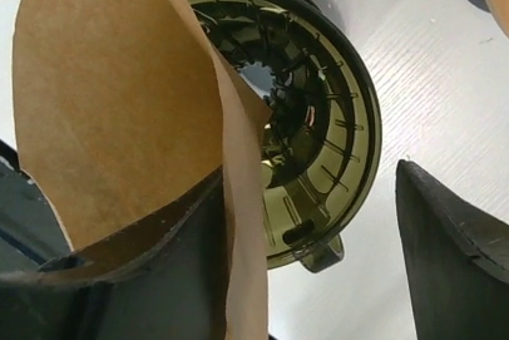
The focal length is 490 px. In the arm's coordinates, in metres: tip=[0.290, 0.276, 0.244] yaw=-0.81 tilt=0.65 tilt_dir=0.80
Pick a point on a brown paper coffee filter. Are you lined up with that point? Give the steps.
Brown paper coffee filter: pixel (132, 109)
Spot straight below the gripper: (325, 139)
Offset right in the image ≈ -0.057 m
Offset up in the image ≈ 0.020 m
Image right, in the arm's axes = (cos(yaw), sin(yaw)) = (cos(-0.81), sin(-0.81)) = (0.689, -0.724)
Image up, in the arm's axes = (-sin(yaw), cos(yaw)) = (0.724, 0.689)
Move = offset right * image right + offset up * image up = -0.057 * (0.689, -0.724) + 0.020 * (0.724, 0.689) = (-0.025, 0.055) m
New position = tip + move = (0.290, 0.276) + (-0.025, 0.055) = (0.265, 0.331) m
Length of the move = sqrt((-0.025)^2 + 0.055^2) = 0.060 m
Lined up (within 0.02 m)? 0.060 >= 0.02, so no
